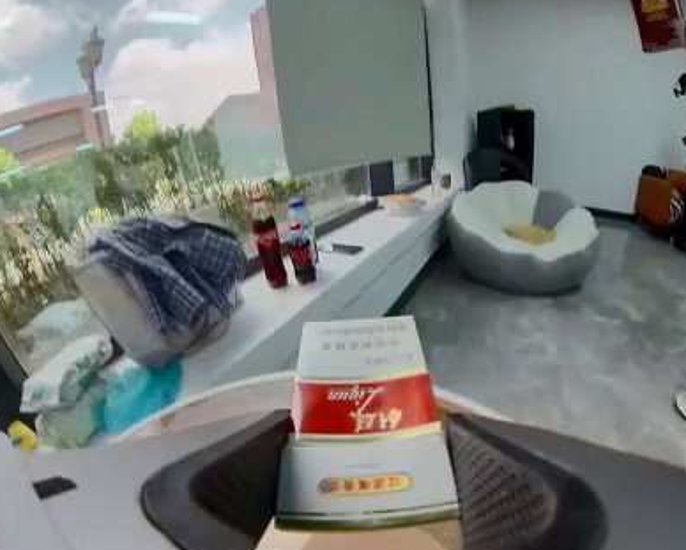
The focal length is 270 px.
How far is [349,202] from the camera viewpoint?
1.381 m

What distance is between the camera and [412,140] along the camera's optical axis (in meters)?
1.619

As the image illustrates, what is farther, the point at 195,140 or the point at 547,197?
the point at 547,197

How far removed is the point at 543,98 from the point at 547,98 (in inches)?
1.51

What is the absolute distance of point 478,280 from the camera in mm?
1354

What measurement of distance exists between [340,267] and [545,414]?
75.7 cm

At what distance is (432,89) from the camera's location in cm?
184.4

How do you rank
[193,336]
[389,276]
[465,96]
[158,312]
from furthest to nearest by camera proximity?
[465,96]
[389,276]
[193,336]
[158,312]

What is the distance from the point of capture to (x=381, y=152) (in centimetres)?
126.3

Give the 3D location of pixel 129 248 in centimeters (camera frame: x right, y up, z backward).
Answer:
(-36.4, 4.8, -39.6)

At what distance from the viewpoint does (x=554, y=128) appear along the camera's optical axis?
7.002 feet

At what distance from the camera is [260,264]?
0.838m

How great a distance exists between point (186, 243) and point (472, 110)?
273.5cm

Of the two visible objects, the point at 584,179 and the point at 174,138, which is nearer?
the point at 174,138

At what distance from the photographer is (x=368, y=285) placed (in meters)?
0.877

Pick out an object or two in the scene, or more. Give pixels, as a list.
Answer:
- carton (365, 423)

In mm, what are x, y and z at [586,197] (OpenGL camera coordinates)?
(2654, 902, -2221)

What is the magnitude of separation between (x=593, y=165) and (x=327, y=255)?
123.56 inches
